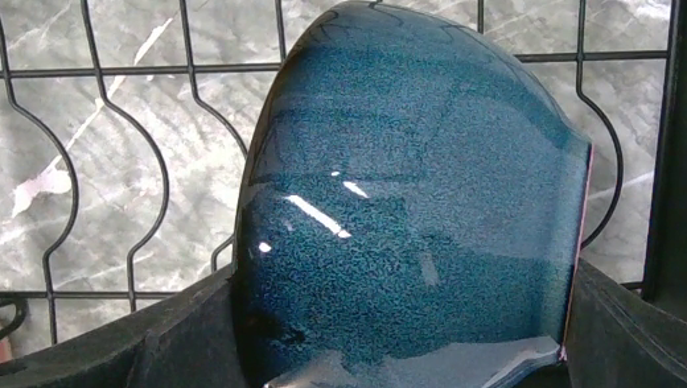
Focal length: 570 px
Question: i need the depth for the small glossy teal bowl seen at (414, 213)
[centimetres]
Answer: roughly 11.0 cm

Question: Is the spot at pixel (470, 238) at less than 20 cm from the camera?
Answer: yes

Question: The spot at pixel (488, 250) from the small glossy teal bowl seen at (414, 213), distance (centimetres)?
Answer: roughly 1.7 cm

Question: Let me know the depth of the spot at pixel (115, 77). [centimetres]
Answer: roughly 25.2 cm

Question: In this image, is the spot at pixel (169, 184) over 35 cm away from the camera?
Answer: no

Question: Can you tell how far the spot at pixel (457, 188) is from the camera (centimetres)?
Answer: roughly 11.2 cm

